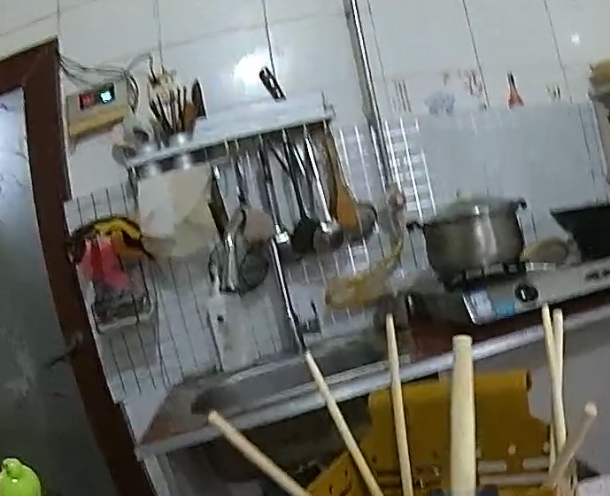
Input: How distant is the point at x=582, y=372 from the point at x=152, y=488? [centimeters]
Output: Roughly 128.5cm in a straight line.
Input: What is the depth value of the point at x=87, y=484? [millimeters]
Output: I'd estimate 1514mm.
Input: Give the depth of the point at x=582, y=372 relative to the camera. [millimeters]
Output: Depth: 1126mm.
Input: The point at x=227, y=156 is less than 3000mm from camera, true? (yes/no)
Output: Yes
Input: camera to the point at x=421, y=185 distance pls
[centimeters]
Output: 163.0cm.
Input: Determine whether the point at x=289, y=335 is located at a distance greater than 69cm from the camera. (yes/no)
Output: Yes
